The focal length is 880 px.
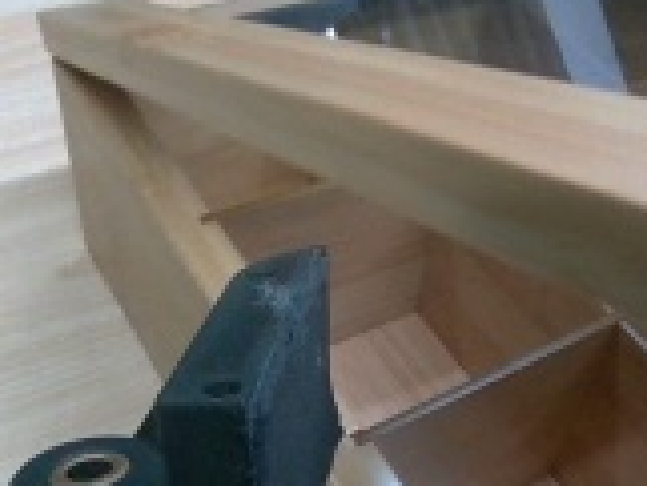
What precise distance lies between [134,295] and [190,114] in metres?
0.10

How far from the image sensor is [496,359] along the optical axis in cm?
24.7

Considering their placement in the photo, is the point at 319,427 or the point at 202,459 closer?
the point at 202,459

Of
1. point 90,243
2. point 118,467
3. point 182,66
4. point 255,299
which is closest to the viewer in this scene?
point 118,467

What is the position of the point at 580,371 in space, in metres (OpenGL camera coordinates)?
(0.061, -0.031, -0.202)

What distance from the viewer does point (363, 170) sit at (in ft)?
0.36

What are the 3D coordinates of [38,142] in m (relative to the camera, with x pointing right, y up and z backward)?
(-0.105, 0.037, -0.343)

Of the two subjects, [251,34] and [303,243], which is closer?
[251,34]

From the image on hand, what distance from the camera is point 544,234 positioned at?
83mm

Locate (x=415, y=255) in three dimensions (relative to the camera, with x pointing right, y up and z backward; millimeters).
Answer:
(28, -4, -261)

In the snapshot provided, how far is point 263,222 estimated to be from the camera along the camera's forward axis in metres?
0.22

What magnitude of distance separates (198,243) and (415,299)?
9.4 centimetres

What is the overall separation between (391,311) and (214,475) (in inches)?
7.96

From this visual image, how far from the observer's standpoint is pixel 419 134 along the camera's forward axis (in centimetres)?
9.6

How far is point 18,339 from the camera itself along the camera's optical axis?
27.5 cm

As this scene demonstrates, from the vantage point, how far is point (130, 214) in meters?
0.23

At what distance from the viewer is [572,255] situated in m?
0.08

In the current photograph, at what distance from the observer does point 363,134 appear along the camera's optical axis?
0.11m

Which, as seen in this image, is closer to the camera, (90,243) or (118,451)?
(118,451)

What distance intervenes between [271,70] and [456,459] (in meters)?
0.10

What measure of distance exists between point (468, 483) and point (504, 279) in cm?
5.6

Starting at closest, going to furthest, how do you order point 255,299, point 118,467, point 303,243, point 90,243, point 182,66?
1. point 118,467
2. point 255,299
3. point 182,66
4. point 303,243
5. point 90,243

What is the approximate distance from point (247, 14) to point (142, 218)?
0.07 m
